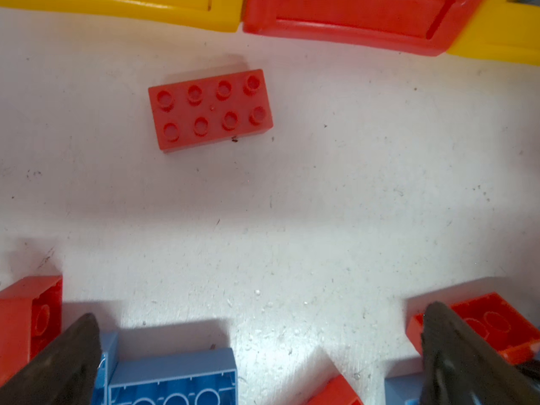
Q1. In the camera image, is the red container @ (409, 9) up or down from the red lego @ (214, 109)?
A1. Up

Q2. For alignment with the gripper, which side of the frame should the red container @ (409, 9) be shifted toward?
A2. Left

Q3. Which side is the red lego @ (214, 109) on compared to the red container @ (409, 9) in the image, right or left?
A3. Left

